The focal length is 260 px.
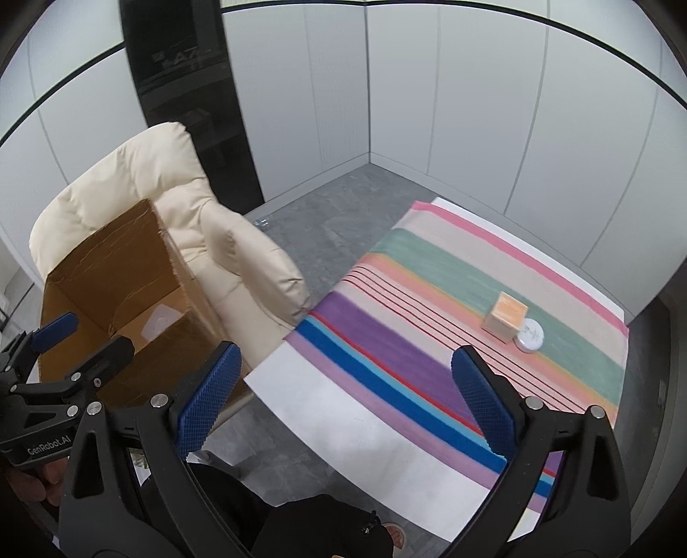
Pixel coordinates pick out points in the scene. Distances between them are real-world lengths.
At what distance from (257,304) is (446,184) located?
3.889 ft

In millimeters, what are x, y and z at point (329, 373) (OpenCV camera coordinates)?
(-20, 138, 337)

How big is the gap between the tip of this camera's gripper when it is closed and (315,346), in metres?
0.249

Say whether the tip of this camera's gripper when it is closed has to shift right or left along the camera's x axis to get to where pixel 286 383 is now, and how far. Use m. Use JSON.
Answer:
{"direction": "left", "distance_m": 0.080}

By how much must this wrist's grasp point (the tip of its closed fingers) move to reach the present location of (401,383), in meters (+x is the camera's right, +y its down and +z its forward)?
(0.075, 0.111, 0.192)

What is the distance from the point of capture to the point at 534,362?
1.024 feet

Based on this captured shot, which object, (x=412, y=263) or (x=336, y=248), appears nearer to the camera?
(x=412, y=263)

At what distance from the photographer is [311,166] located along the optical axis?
51.96 inches

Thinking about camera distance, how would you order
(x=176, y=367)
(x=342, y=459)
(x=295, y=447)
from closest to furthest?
(x=176, y=367)
(x=342, y=459)
(x=295, y=447)

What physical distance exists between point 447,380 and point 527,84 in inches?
42.10

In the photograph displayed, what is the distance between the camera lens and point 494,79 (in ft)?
2.365

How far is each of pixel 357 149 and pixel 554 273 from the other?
1.335 meters

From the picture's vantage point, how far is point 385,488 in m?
0.234

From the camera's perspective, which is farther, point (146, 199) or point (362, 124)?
point (362, 124)

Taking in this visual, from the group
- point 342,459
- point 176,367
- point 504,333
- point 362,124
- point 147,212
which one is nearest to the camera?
point 176,367

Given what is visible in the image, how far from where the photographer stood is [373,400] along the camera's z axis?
1.018 feet

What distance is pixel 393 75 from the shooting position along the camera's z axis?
1058mm

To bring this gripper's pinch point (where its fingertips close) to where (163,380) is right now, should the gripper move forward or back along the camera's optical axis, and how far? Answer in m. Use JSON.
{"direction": "forward", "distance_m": 0.089}

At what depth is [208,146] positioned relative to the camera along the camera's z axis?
0.877 m

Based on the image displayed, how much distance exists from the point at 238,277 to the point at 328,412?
32.8 cm

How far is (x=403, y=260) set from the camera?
17.97 inches

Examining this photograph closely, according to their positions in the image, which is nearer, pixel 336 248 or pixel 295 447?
pixel 295 447

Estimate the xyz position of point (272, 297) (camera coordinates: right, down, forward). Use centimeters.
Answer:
(-11.5, 4.3, 41.3)

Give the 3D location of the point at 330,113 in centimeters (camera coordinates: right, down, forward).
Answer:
(-7.1, -80.5, 118.1)

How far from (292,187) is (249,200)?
0.250m

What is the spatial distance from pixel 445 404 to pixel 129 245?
0.576 meters

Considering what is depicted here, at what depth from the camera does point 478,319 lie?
37.1 cm
